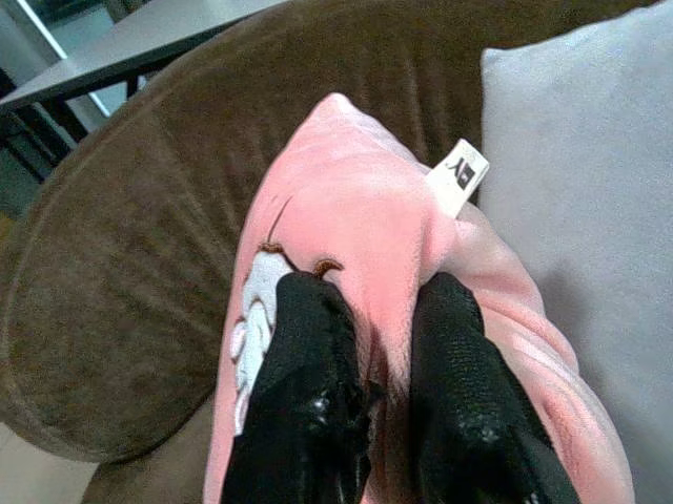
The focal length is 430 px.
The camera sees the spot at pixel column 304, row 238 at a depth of 0.102 m.
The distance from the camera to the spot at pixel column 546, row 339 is 0.114 m.
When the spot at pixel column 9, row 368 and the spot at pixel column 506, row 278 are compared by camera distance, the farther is the spot at pixel column 9, row 368.
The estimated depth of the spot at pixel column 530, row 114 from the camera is 0.236 m.
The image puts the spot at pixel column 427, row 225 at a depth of 0.087 m.
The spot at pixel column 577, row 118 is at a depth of 0.212 m.
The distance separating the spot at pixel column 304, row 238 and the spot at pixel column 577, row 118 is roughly 0.180 m.
